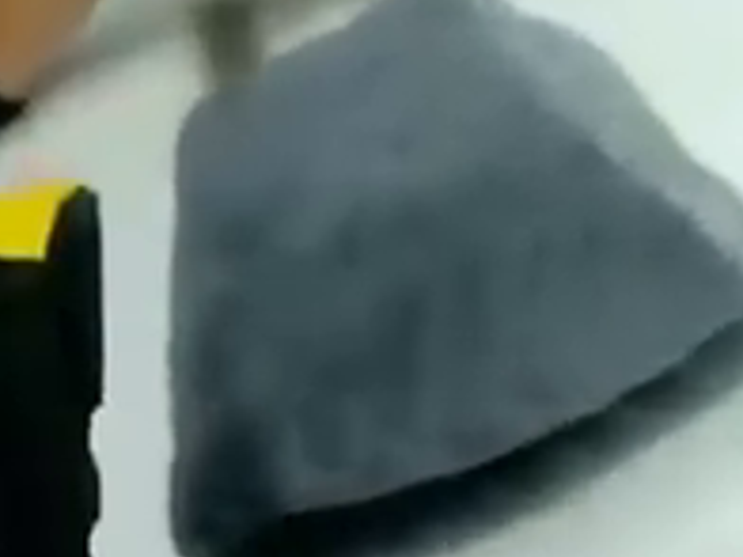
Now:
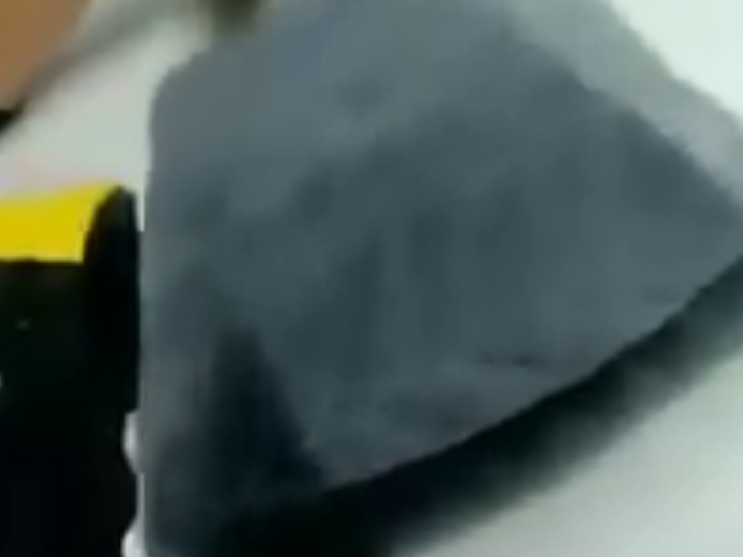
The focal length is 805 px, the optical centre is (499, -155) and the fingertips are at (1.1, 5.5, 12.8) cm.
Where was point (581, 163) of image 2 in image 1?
[602, 227]
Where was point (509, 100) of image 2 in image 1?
[543, 161]
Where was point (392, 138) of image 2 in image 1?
[423, 191]
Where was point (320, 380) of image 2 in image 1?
[347, 402]
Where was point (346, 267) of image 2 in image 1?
[380, 304]
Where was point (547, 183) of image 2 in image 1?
[572, 242]
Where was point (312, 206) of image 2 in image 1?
[349, 248]
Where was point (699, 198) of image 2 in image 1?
[706, 267]
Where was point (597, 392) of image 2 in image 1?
[596, 428]
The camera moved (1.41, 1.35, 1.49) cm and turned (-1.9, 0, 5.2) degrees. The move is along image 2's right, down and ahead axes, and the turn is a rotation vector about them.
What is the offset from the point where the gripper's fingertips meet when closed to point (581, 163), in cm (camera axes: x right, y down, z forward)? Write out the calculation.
In image 1: (602, 227)
Lens distortion: too large to triangulate
Depth by eye ≈ 15.9 cm
Right of the camera ≈ 1.7 cm
Down from the camera ≈ 6.7 cm
Offset = (right, down, depth) - fingertips = (1.7, 6.7, 15.9) - (1.1, 5.5, 12.8) = (0.6, 1.2, 3.1) cm
Would the fingertips close on that exact spot? no
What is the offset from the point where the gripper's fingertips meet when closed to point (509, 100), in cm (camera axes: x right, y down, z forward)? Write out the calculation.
In image 1: (543, 161)
Lens distortion: noticeable, but triangulation still works here
Without the rotation = (543, 161) rotated by (1.9, 0, -5.2) degrees = (569, 125)
Shift in x = 569 - 509 = 60 px
Pixels from centre = 569 - 499 = 70 px
Depth = (focal length × move right - pixels from centre × move ahead) / shift = (805 × 1.41 - 70 × 1.49) / 60 = (1135.05 - 104.3) / 60 = 1030.75 / 60 = 17.2 cm
Right of the camera ≈ 0.2 cm
Down from the camera ≈ 5.7 cm
Offset = (right, down, depth) - fingertips = (0.2, 5.7, 17.2) - (1.1, 5.5, 12.8) = (-0.9, 0.2, 4.4) cm
Would the fingertips close on that exact spot? no
